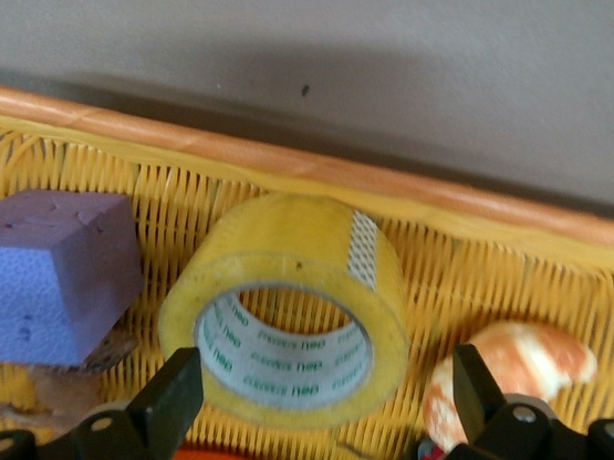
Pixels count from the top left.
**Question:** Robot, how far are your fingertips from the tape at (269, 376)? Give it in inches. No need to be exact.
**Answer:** 3 inches

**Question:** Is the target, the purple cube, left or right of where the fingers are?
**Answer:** Left

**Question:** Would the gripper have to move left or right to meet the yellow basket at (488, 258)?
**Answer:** Right

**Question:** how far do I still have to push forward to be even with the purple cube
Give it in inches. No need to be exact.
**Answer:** 1 inch

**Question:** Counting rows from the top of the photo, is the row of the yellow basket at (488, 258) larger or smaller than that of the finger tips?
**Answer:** Smaller

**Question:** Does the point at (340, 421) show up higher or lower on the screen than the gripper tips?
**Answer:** Lower

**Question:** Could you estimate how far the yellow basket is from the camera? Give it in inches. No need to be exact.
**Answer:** 9 inches

